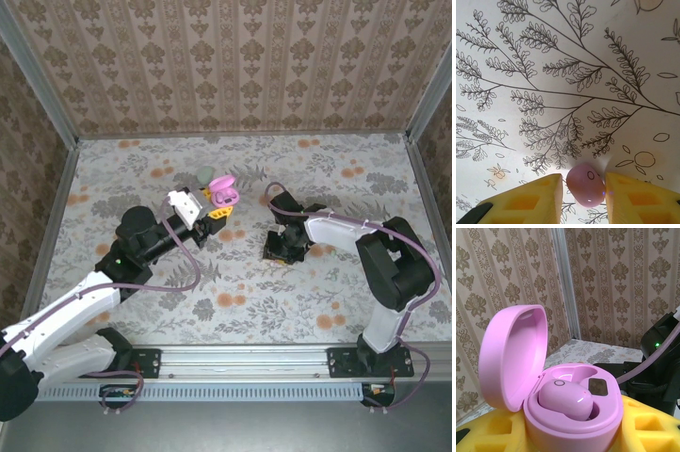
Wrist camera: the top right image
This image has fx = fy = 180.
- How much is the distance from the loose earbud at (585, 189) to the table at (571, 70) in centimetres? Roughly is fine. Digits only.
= 6
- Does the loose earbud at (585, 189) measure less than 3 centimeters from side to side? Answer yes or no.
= yes
